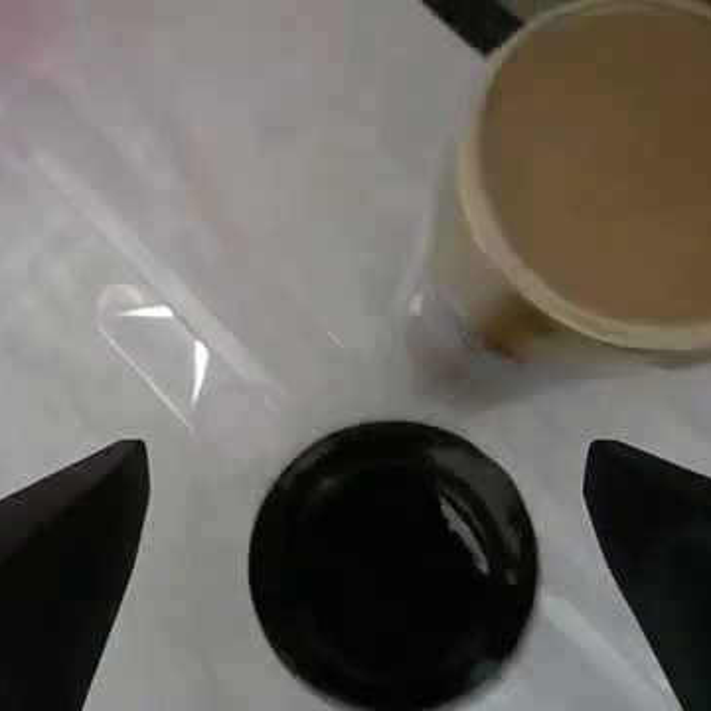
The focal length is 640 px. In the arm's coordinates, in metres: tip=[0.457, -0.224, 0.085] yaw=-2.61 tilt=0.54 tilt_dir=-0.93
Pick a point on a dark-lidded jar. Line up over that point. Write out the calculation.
Dark-lidded jar: pixel (394, 563)
Spot straight below the gripper: (369, 476)
Error right in the image ≈ 0.008 m
Error up in the image ≈ -0.026 m
Image right, in the arm's axes = (cos(yaw), sin(yaw)) = (cos(-2.61), sin(-2.61)) = (-0.862, -0.507)
Image up, in the arm's axes = (-sin(yaw), cos(yaw)) = (0.507, -0.862)
Move = error right × image right + error up × image up = 0.008 × (-0.862, -0.507) + (-0.026) × (0.507, -0.862) = (-0.020, 0.018) m
New position = tip + move = (0.457, -0.224) + (-0.020, 0.018) = (0.437, -0.206) m
Distance to move = √((-0.020)² + 0.018²) = 0.027 m
Already lined up (within 0.02 m)? 0.027 ≥ 0.02, so no
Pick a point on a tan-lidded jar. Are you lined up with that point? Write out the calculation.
Tan-lidded jar: pixel (650, 178)
Spot straight below the gripper: (369, 476)
Error right in the image ≈ 0.044 m
Error up in the image ≈ 0.046 m
Image right, in the arm's axes = (cos(yaw), sin(yaw)) = (cos(-2.61), sin(-2.61)) = (-0.862, -0.507)
Image up, in the arm's axes = (-sin(yaw), cos(yaw)) = (0.507, -0.862)
Move = error right × image right + error up × image up = 0.044 × (-0.862, -0.507) + 0.046 × (0.507, -0.862) = (-0.015, -0.062) m
New position = tip + move = (0.457, -0.224) + (-0.015, -0.062) = (0.442, -0.286) m
Distance to move = √((-0.015)² + (-0.062)²) = 0.064 m
Lined up (within 0.02 m)? 0.064 ≥ 0.02, so no
